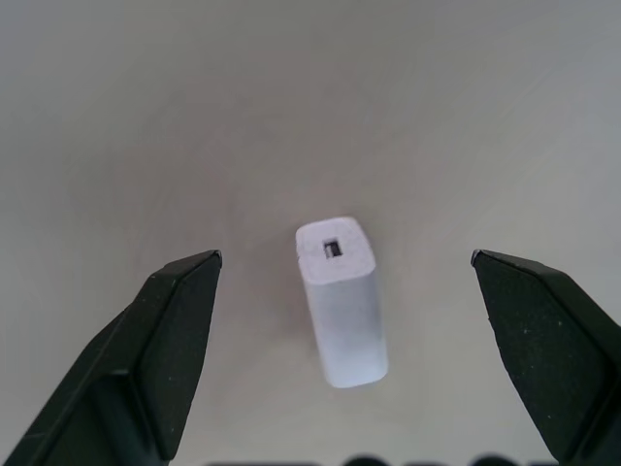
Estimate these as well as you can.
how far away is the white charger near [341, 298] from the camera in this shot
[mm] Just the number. 100
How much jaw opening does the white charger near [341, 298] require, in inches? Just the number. 0.8
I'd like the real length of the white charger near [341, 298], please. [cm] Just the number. 5.1
